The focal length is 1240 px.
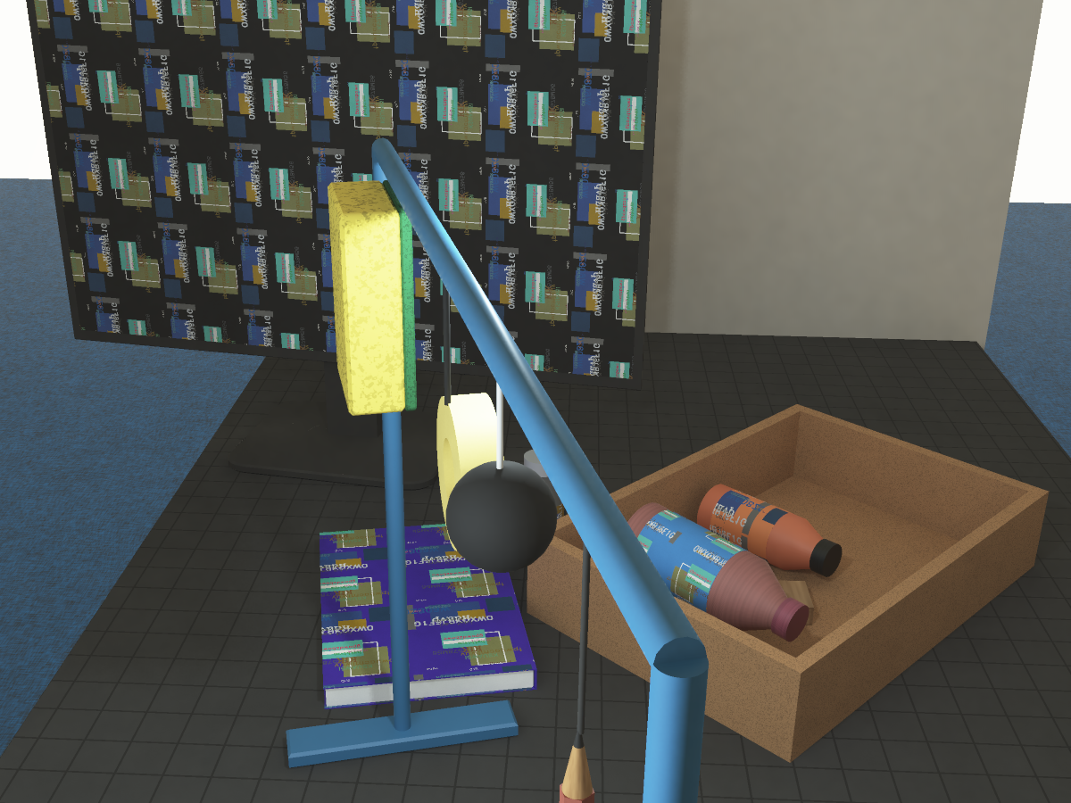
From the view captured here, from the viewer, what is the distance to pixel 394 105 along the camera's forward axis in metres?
1.153

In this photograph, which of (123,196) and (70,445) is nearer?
(123,196)

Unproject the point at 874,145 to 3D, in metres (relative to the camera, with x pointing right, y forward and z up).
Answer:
(0.420, 1.535, 0.317)

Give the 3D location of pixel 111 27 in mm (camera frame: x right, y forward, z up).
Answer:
(-404, 1179, 357)

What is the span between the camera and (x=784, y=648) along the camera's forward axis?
3.212ft

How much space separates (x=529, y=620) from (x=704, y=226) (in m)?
0.733

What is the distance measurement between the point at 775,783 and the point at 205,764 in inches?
15.30

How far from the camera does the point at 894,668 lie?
0.944 m

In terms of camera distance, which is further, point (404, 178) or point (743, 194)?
point (743, 194)

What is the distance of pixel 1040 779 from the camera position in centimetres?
84.6

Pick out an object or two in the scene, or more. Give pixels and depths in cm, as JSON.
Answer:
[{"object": "monitor", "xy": [297, 107], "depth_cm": 117.3}]

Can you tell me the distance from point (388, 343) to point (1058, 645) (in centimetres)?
65.0

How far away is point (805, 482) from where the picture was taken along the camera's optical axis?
4.080 feet

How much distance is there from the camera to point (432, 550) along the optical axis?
1.079m

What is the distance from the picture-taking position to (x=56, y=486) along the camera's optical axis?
2870 millimetres

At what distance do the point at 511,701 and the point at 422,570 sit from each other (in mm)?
173

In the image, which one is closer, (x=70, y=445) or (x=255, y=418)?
(x=255, y=418)

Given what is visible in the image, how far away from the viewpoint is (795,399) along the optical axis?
4.740 feet
